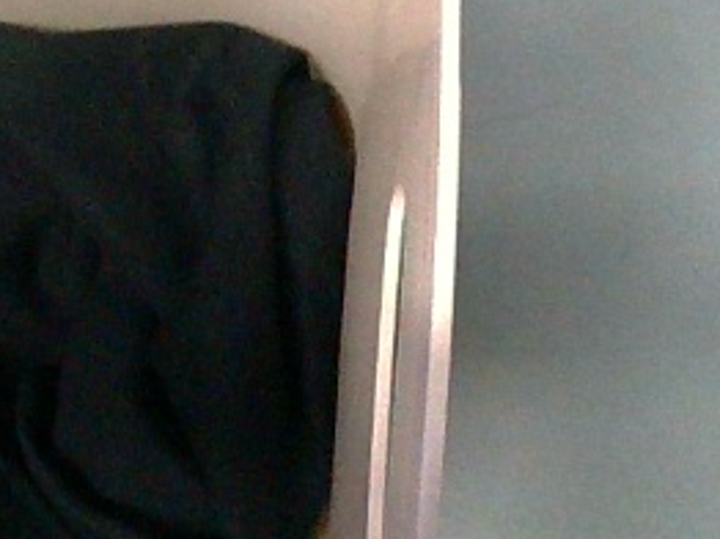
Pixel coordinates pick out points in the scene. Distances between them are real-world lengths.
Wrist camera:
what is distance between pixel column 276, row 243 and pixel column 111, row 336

5.7 centimeters

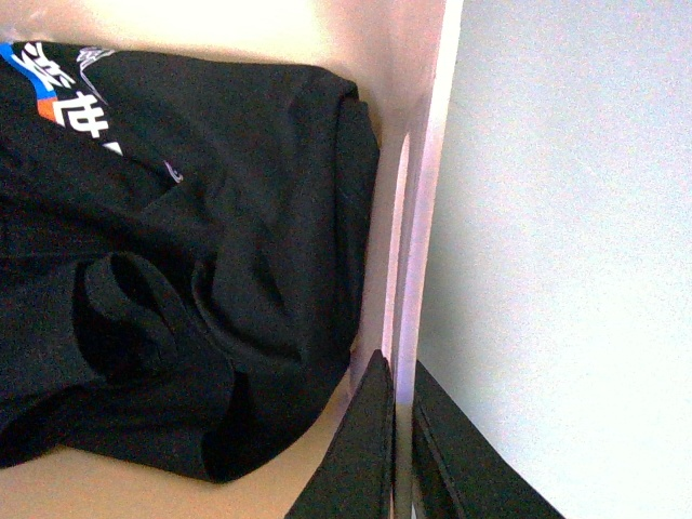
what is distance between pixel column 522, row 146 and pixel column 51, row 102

30.7 centimeters

